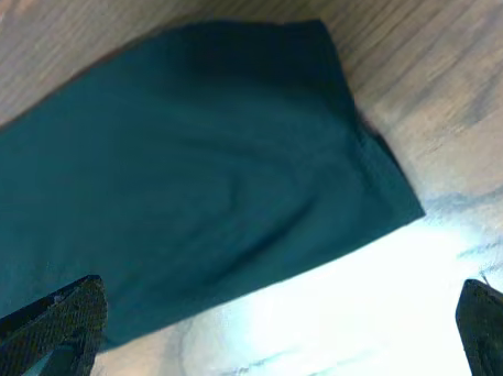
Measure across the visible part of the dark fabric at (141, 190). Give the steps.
Actual span ≈ 14.4 cm
Edges: (92, 68), (191, 314)
Apparent span = sqrt((191 - 92)^2 + (314 - 68)^2) = 265 px
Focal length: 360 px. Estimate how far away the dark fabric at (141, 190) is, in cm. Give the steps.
Depth = focal length * actual span / apparent span = 360 * 14.4 / 265 = 19.6 cm
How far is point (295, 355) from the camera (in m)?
0.203
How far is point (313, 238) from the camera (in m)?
0.186
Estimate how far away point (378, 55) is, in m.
0.164
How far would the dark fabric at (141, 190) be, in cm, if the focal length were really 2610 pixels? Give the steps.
Depth = focal length * actual span / apparent span = 2610 * 14.4 / 265 = 141.8 cm
